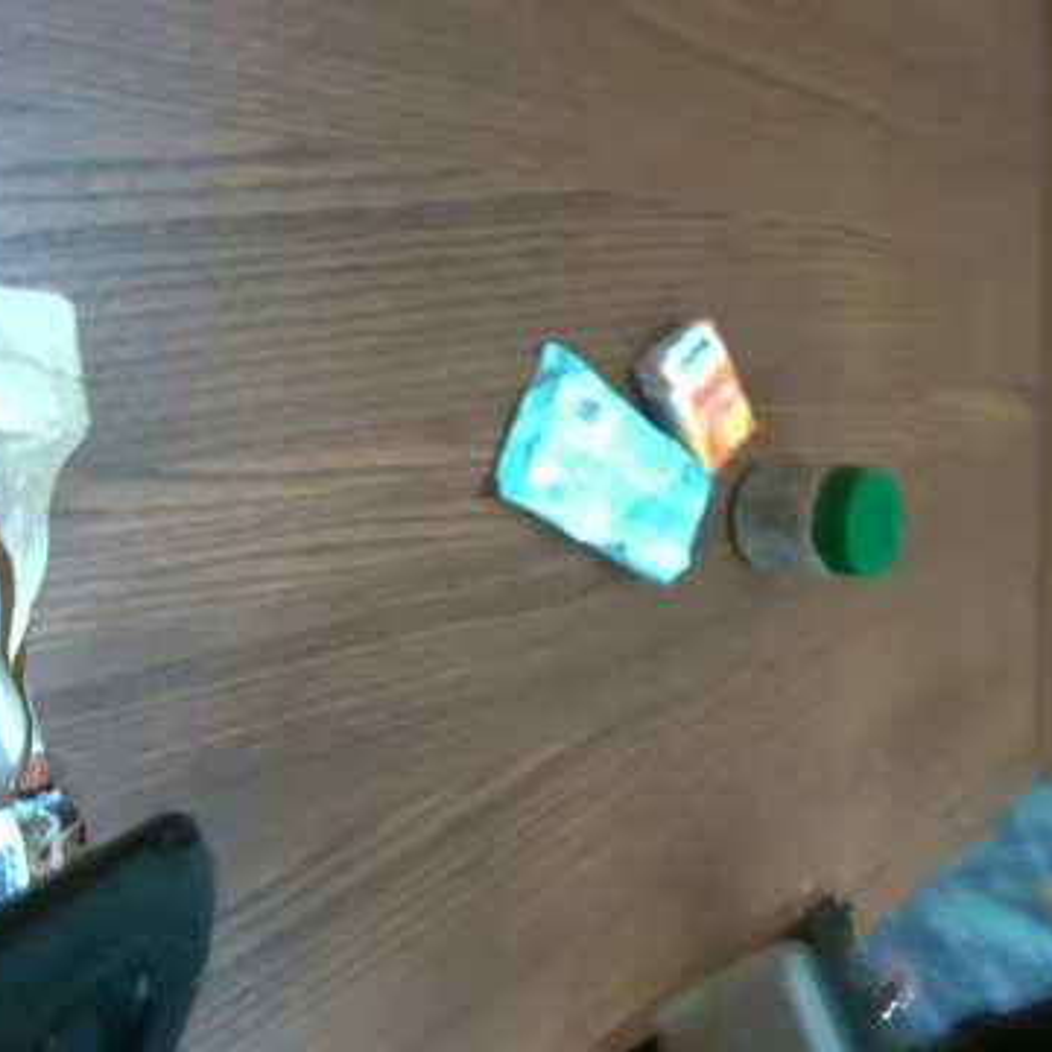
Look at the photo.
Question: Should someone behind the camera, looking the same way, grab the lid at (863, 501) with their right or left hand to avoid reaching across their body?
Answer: right

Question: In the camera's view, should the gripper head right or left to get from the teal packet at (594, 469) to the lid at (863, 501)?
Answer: right

